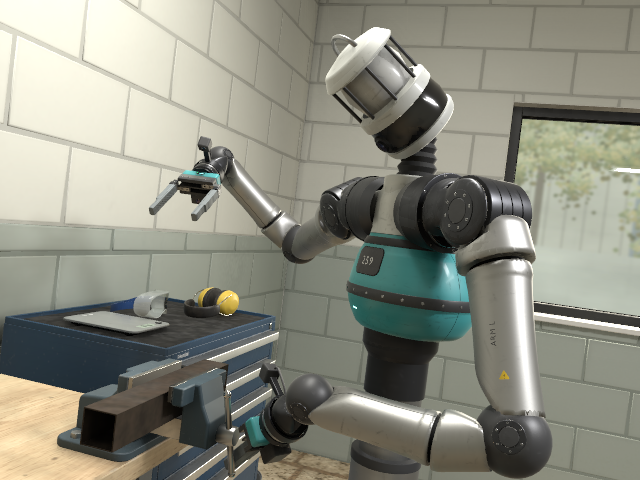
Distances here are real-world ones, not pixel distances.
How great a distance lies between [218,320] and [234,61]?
3.892ft

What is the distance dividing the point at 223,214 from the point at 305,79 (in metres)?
1.159

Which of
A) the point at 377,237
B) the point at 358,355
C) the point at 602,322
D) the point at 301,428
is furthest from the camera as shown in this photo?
the point at 358,355

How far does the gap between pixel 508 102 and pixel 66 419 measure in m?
2.680

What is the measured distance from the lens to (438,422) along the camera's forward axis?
0.711 m

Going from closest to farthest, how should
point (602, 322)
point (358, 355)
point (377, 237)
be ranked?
1. point (377, 237)
2. point (602, 322)
3. point (358, 355)

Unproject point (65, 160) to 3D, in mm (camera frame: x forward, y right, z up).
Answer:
(1582, -689, 215)

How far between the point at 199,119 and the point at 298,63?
3.621 ft

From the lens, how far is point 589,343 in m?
2.909

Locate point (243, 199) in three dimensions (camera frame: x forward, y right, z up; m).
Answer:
(1.347, -0.176, 0.093)

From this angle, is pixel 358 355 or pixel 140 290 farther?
pixel 358 355

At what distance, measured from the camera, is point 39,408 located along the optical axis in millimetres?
1044

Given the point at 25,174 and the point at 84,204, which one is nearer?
the point at 25,174

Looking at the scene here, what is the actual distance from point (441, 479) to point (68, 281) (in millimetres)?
2301

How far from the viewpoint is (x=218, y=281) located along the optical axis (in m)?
2.554

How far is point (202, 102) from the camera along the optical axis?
88.02 inches

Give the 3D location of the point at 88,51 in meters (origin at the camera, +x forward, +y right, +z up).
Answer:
(1.612, -0.639, 0.520)

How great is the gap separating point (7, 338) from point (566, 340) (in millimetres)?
2522

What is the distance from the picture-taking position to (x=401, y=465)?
0.927m

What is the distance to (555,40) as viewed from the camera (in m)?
2.977

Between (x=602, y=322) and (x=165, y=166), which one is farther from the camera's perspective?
(x=602, y=322)

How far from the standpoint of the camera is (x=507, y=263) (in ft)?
2.412

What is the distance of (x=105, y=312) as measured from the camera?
63.39 inches
